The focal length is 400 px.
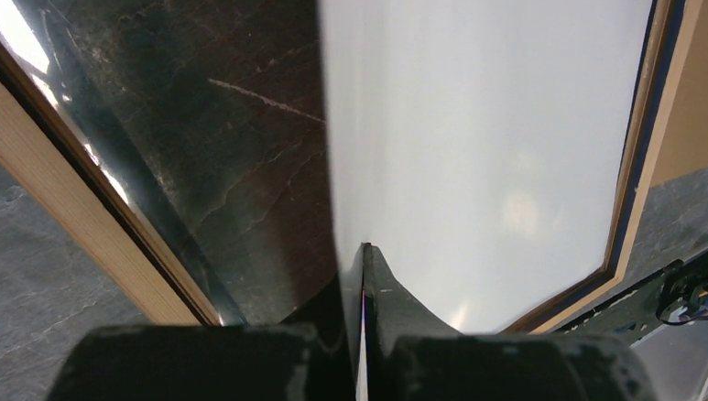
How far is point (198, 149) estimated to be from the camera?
182 mm

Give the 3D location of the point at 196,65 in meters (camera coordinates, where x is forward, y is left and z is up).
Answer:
(0.167, 0.065, 0.056)

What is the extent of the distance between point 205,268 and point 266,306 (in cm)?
4.6

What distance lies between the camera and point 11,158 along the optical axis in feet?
0.397

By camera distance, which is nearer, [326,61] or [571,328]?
[326,61]

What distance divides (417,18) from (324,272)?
0.492 feet

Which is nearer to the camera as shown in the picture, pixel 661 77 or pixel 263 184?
pixel 263 184

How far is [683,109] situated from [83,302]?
0.435 m

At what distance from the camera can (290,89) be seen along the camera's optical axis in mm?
186

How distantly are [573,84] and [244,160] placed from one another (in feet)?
0.638

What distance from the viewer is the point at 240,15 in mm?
164

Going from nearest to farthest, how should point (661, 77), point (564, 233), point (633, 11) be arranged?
1. point (633, 11)
2. point (661, 77)
3. point (564, 233)

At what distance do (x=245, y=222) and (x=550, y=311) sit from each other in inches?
11.38

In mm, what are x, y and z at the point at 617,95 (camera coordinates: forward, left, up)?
(252, -172, 69)

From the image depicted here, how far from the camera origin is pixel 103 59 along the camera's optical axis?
153 mm

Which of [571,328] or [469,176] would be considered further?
[571,328]

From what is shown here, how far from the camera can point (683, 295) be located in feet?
1.559

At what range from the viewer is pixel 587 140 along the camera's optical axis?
26.0 cm

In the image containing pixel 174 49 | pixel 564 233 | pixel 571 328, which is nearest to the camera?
pixel 174 49

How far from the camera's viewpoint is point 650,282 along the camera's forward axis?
0.445 metres

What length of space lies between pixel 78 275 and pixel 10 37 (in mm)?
102

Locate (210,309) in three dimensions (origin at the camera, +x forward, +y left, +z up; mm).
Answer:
(198, 71, -54)

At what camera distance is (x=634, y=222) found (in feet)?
1.063
